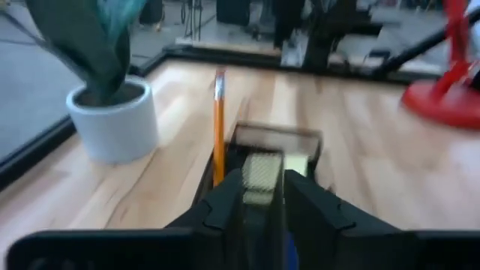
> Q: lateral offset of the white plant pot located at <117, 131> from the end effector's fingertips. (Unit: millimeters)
156 millimeters to the left
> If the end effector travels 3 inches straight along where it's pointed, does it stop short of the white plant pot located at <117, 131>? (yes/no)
yes
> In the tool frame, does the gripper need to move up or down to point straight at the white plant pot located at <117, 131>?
down
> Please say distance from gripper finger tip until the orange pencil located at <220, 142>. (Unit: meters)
0.069 meters
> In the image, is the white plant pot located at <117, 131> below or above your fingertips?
above
